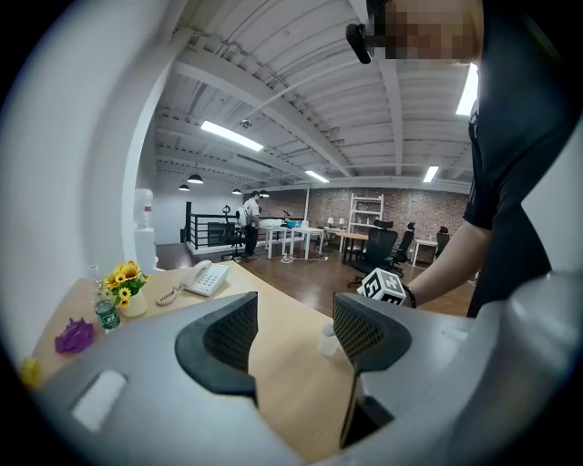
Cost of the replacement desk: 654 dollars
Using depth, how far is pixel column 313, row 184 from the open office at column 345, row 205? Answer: 1.55 metres
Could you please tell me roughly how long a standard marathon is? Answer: About 42.2 kilometres
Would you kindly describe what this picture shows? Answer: A gripper reaches over a wooden table holding a telephone, a bottle and a pot of sunflowers, with a person standing close by and an open office behind.
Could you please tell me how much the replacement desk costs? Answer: 654 dollars
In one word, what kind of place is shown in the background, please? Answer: Office
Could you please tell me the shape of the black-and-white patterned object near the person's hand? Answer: It is shaped like a cube.
